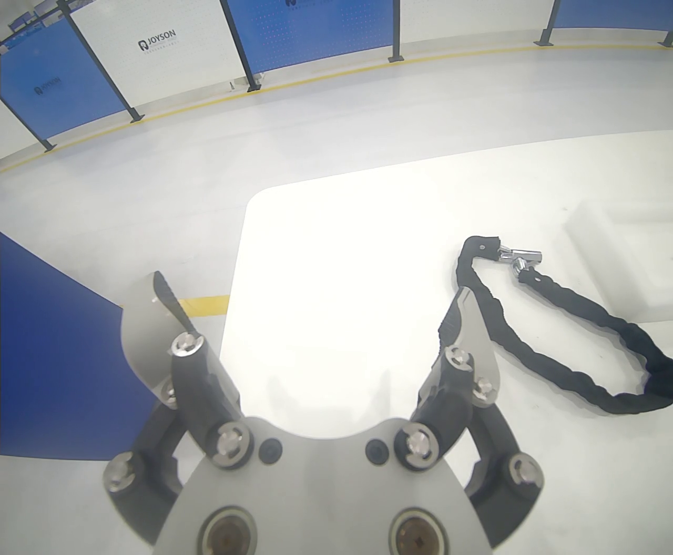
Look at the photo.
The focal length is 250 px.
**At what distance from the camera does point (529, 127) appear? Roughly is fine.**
approx. 152 centimeters

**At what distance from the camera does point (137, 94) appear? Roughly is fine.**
approx. 261 centimeters

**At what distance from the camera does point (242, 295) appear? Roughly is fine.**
approx. 39 centimeters

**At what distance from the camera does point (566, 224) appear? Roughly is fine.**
approx. 35 centimeters

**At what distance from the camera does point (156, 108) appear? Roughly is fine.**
approx. 276 centimeters

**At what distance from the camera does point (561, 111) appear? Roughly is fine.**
approx. 156 centimeters

